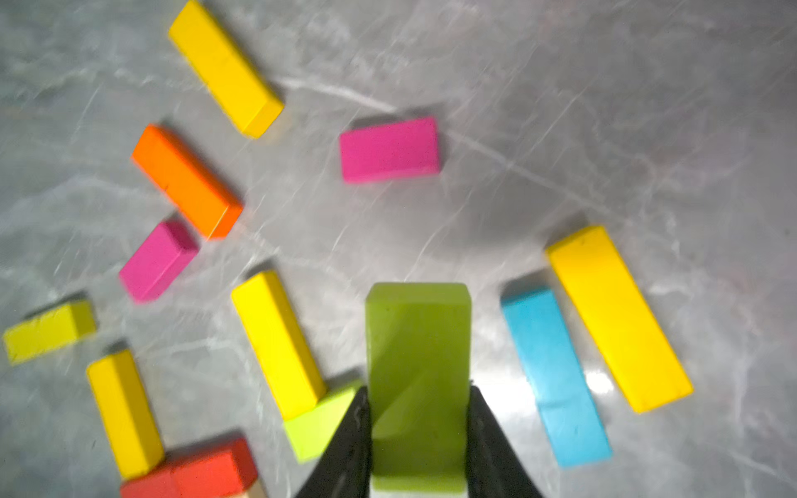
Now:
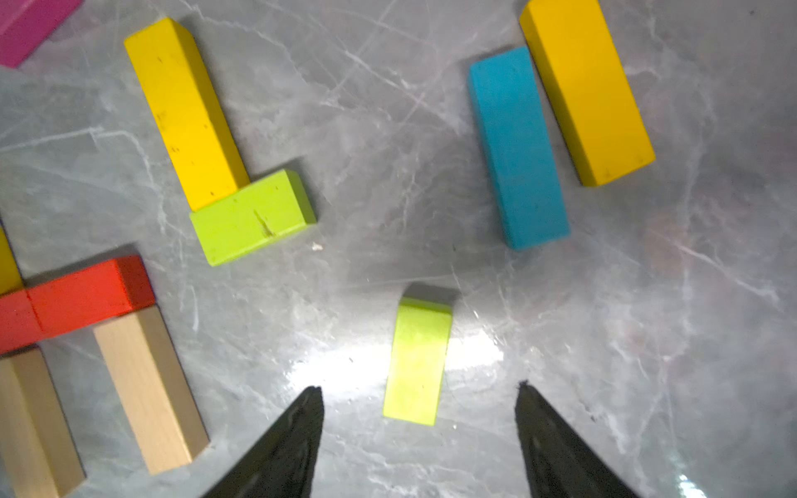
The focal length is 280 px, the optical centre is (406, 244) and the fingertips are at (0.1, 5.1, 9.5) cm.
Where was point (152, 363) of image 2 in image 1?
out of view
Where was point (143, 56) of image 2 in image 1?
[244, 303]
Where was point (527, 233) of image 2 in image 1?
[570, 455]
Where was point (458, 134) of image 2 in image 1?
[496, 348]
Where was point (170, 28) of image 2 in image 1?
[262, 283]
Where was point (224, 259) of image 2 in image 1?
[308, 457]
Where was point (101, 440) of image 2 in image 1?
out of view
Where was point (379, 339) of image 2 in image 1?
out of view
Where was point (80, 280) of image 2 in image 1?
[207, 467]
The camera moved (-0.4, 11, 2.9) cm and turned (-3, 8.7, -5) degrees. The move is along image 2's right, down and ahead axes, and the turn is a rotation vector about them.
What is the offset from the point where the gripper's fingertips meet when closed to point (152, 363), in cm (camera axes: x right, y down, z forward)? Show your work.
In image 1: out of view, so can't triangulate
Depth by eye ≈ 16.4 cm
Right of the camera ≈ -15.0 cm
Down from the camera ≈ 6.6 cm
Offset = (right, down, depth) − fingertips = (-15.0, 6.6, 16.4) − (0.1, 5.1, 9.5) = (-15.1, 1.5, 6.9) cm
Between the fingers? no
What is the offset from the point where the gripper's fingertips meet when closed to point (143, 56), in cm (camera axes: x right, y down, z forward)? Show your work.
In image 1: (244, 303)
Lens distortion: small, but non-square pixels can throw off triangulation
Depth by eye ≈ 14.8 cm
Right of the camera ≈ -14.0 cm
Down from the camera ≈ -9.3 cm
Offset = (right, down, depth) − fingertips = (-14.0, -9.3, 14.8) − (0.1, 5.1, 9.5) = (-14.1, -14.4, 5.3) cm
Between the fingers? no
